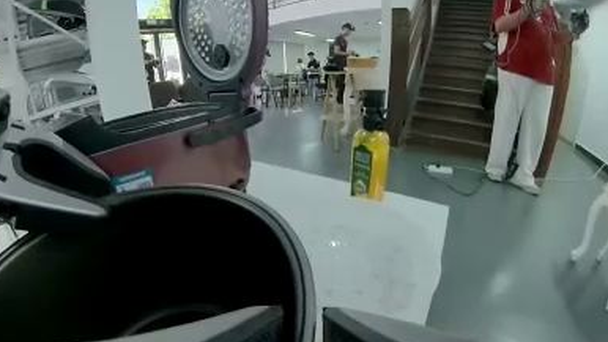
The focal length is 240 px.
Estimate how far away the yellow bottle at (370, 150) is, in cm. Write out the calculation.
True size: about 15.9 cm
Edges: (367, 195), (375, 90)
Size in the image = sqrt((375 - 367)^2 + (195 - 90)^2) = 105 px
Depth = focal length * true size / size in the image = 240 * 15.9 / 105 = 36.3 cm
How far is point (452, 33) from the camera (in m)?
2.89
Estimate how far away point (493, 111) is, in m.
2.04
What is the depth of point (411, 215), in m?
0.40
